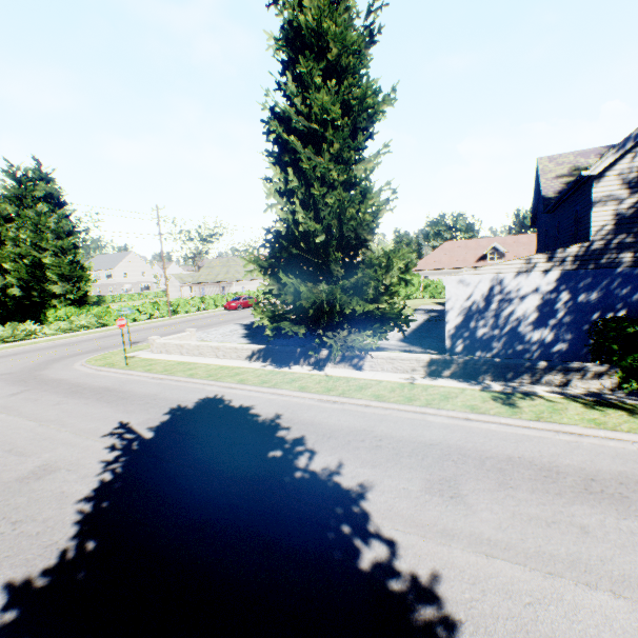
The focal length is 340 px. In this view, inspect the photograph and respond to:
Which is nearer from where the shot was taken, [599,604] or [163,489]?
[599,604]

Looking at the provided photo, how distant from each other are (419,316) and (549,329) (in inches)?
555

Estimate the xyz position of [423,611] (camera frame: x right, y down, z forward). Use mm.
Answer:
(1224, 3405, 3912)

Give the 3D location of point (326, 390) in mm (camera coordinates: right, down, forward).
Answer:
(272, 2364, 11199)

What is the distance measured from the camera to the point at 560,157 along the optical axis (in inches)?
926

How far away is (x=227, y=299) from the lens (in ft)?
154

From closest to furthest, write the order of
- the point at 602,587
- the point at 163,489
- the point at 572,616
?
the point at 572,616, the point at 602,587, the point at 163,489

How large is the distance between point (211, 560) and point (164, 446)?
161 inches

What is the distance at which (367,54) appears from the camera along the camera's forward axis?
1364cm

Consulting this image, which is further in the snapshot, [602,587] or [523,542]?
[523,542]

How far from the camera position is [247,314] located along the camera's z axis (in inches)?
1433

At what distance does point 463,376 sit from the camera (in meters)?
11.4

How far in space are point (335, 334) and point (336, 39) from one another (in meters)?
10.2

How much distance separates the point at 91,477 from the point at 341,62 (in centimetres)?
1454

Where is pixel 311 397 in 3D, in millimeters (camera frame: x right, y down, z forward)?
(-245, 2523, 10842)

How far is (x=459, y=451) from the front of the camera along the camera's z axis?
23.6ft

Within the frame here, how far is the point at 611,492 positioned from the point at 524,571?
2664 mm

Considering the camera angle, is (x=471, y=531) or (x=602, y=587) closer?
(x=602, y=587)

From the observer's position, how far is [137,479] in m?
6.99

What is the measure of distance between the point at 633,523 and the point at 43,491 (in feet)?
33.9

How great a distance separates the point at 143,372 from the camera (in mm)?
15004

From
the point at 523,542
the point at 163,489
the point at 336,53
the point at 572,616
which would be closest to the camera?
the point at 572,616

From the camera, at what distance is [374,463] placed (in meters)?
6.96
